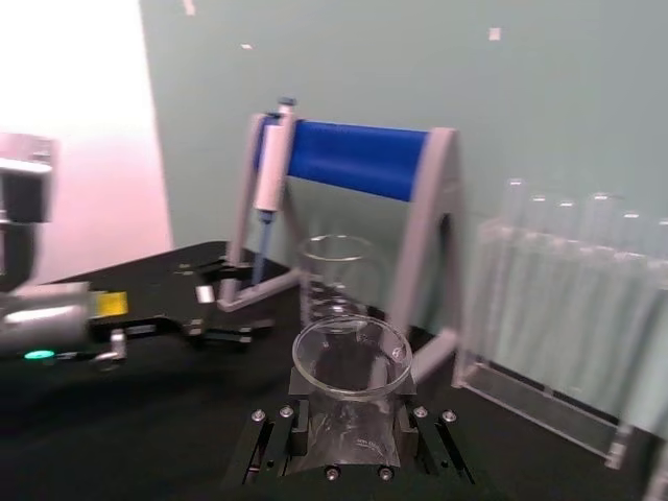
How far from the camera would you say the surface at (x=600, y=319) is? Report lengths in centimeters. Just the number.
39.7
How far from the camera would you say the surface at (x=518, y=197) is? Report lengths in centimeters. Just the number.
37.3
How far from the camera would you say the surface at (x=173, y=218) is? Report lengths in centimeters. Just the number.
107.0
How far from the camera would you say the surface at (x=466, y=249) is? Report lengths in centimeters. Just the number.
48.2
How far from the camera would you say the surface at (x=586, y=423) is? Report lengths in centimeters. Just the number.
39.8
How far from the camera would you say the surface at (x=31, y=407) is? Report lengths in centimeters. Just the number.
41.1
